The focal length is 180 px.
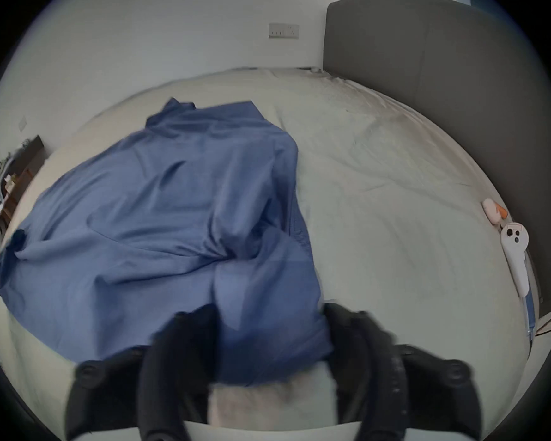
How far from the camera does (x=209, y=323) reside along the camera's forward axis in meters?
0.081

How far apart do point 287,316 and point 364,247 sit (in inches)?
3.04

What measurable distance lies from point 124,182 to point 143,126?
0.222 meters

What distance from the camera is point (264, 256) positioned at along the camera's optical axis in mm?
123

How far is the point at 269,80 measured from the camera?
0.496 meters

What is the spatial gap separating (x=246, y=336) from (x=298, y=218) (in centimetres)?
9.3

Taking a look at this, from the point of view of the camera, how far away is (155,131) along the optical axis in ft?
0.806

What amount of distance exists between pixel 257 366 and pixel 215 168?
0.587 feet

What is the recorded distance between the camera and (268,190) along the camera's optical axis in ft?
0.498

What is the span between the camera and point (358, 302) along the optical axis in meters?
0.101

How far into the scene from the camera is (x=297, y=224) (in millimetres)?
137

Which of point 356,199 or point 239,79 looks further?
point 239,79

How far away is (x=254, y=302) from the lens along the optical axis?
10.1cm

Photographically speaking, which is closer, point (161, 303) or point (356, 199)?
point (161, 303)

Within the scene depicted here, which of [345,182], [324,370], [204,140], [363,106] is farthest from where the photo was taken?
[363,106]

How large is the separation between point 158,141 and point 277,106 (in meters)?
0.222

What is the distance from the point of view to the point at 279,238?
0.433 ft

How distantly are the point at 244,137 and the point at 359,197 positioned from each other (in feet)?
0.510

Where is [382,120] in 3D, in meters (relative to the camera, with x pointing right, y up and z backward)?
(0.226, 0.214, -0.300)

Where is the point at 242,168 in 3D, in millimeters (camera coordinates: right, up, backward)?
(-32, 52, -173)

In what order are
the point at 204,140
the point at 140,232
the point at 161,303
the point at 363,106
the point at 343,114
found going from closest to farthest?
the point at 161,303 → the point at 140,232 → the point at 204,140 → the point at 343,114 → the point at 363,106

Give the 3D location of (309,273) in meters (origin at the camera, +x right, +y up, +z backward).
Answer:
(0.022, -0.035, -0.114)

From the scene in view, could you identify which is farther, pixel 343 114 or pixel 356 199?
pixel 343 114
